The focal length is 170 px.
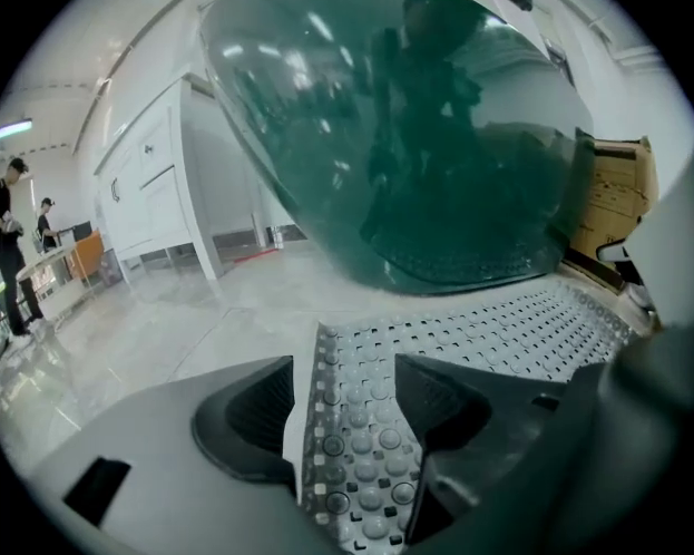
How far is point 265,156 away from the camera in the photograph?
10.51 inches

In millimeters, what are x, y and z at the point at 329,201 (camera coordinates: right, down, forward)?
(-32, -136, 284)

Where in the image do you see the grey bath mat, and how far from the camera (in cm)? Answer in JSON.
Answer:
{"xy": [495, 330], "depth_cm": 22.2}

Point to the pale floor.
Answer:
(159, 323)

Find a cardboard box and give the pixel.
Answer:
[616, 196]

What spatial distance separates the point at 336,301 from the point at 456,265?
0.255 meters

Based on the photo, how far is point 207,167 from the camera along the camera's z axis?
0.586 metres

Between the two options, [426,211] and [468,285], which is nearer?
[426,211]

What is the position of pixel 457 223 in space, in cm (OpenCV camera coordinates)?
(18.7, -9.1, 24.8)

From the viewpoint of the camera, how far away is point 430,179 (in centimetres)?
21.7

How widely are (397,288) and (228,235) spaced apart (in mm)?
1060

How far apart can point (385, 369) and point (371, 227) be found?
0.225m

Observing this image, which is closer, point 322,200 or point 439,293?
point 322,200

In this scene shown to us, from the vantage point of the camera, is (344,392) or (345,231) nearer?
(344,392)

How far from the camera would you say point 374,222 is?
0.279 metres

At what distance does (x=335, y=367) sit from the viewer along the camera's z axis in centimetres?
21.3

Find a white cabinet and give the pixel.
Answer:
(147, 192)

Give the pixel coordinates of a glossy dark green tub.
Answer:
[438, 158]

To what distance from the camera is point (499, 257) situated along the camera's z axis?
0.285 metres

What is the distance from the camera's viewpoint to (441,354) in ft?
0.673

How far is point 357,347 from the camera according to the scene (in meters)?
0.240

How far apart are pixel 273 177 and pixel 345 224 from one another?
0.589ft
